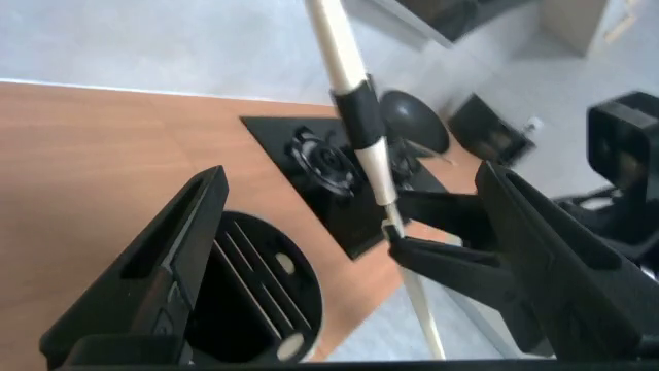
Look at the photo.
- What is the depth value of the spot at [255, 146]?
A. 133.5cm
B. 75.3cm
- B
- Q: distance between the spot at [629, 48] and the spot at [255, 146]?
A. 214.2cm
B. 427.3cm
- A
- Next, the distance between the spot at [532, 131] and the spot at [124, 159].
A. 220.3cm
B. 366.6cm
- A
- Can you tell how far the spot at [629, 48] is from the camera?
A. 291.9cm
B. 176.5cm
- B
